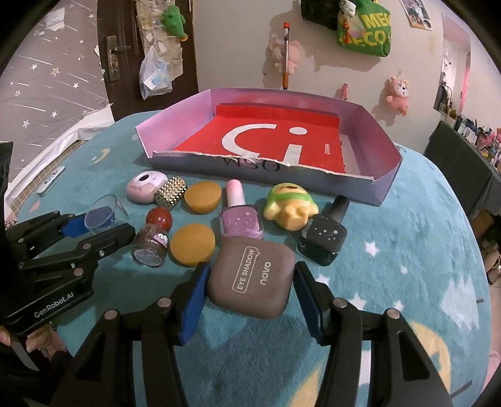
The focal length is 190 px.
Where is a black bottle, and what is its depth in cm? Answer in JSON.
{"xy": [322, 238], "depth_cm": 14.2}
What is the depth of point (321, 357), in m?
0.10
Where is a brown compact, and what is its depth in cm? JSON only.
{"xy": [249, 281], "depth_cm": 10.1}
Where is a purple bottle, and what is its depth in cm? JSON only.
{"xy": [239, 219], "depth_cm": 15.7}
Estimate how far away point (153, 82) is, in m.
0.71
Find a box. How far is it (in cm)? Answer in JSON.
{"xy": [371, 158], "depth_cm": 22.7}
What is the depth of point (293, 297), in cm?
13.0
